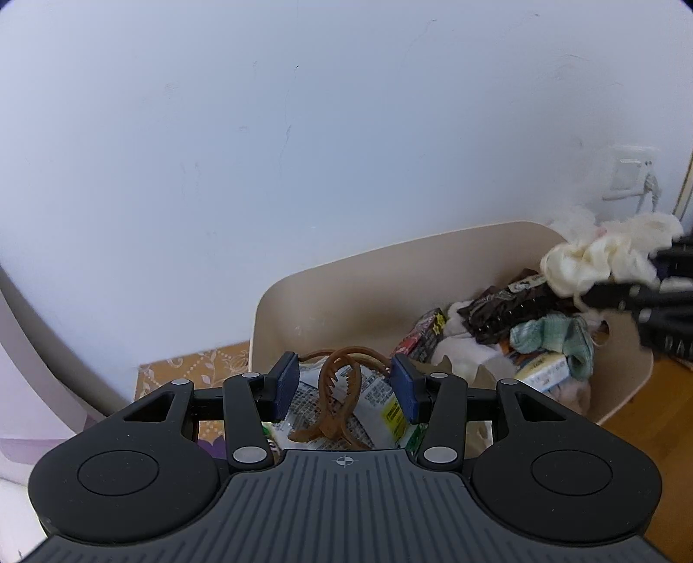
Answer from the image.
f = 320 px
Q: distance camera pixel (197,488)
A: 4.8 centimetres
Q: Tell me: pixel (333,222) or pixel (243,323), which is nearer the camera?
A: pixel (333,222)
Q: Pixel (151,53) and pixel (186,238): which of them is farther from the lens?
A: pixel (186,238)
Q: Please compute the straight-line distance between pixel (333,222) and pixel (243,323).
A: 17.0 centimetres
Q: Report the depth value at pixel (291,206).
A: 28.5 centimetres
Q: How far does the camera sit from pixel (540,211)?
A: 27.5 centimetres
